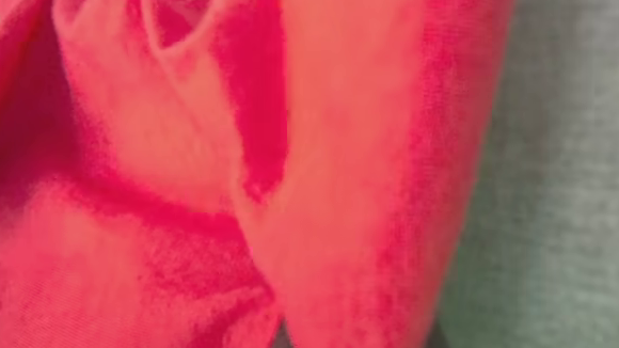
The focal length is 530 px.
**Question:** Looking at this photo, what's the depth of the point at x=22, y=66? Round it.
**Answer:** 0.16 m

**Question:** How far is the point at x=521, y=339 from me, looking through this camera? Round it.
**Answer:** 0.09 m

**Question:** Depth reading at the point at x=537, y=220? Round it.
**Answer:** 0.08 m

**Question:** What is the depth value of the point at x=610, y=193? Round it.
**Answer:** 0.08 m

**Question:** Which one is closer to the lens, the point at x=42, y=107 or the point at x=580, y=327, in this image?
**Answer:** The point at x=580, y=327

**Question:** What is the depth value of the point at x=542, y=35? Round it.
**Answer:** 0.08 m

